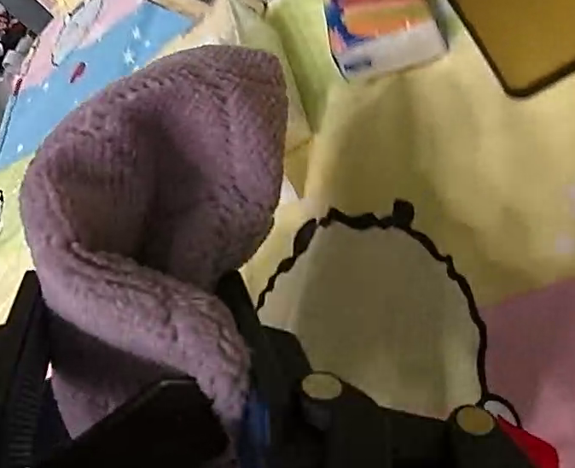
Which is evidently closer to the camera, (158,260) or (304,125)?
(158,260)

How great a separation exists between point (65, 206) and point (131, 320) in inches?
1.07

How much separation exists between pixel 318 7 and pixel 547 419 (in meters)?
0.25

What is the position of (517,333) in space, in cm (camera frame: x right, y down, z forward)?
(8.0, 3.5, 16.6)

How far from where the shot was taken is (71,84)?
0.49 meters

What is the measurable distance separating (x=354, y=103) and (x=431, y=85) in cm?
4.1

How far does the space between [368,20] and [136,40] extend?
0.28m

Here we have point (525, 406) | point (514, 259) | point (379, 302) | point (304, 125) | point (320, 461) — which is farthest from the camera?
point (304, 125)

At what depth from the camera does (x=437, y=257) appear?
0.20m

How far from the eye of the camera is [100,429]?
81mm

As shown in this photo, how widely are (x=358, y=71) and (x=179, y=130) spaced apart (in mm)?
143

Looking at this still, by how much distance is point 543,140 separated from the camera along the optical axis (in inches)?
7.22

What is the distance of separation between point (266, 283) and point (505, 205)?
115 millimetres

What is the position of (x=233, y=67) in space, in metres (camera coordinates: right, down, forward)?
(-0.012, -0.038, 0.117)

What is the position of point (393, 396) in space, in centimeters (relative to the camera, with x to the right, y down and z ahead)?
(4.1, 5.9, 18.4)

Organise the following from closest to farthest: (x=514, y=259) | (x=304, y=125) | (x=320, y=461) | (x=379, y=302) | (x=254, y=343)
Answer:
1. (x=320, y=461)
2. (x=254, y=343)
3. (x=514, y=259)
4. (x=379, y=302)
5. (x=304, y=125)

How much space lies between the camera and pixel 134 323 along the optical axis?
0.09 meters

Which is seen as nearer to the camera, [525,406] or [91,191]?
[91,191]

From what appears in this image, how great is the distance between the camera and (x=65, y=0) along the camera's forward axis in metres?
0.61

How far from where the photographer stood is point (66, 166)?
101 millimetres

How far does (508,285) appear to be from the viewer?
17.5 centimetres

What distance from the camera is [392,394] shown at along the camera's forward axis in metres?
0.18
